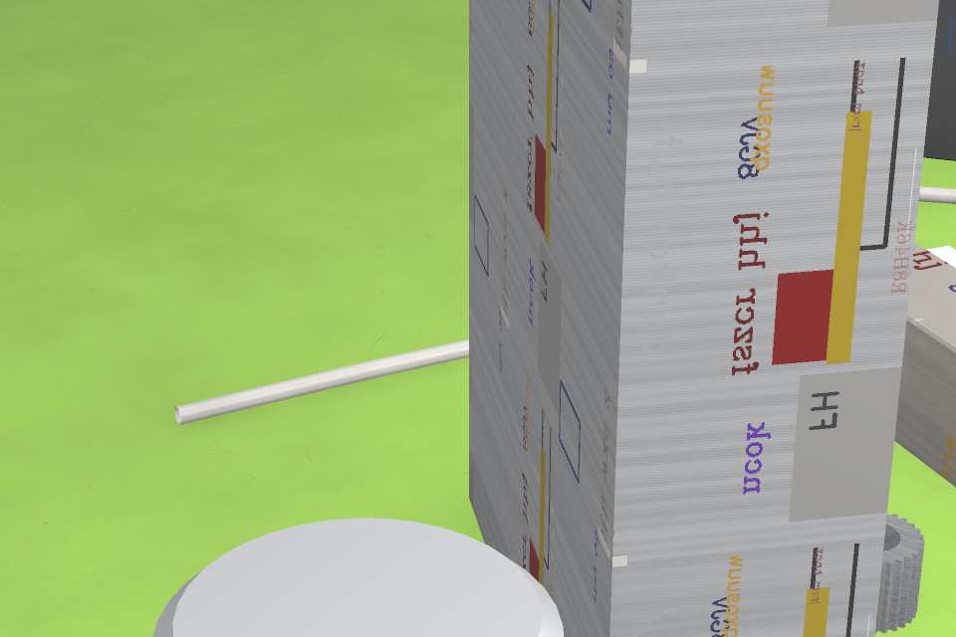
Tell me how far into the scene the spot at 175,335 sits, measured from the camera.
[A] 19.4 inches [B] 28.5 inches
B
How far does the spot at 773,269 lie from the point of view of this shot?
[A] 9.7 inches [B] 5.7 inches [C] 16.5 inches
C
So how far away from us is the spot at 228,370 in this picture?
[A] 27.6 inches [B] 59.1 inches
A
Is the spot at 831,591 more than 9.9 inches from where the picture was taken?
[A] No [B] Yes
B
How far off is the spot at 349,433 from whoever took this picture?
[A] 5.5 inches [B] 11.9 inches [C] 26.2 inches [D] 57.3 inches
C
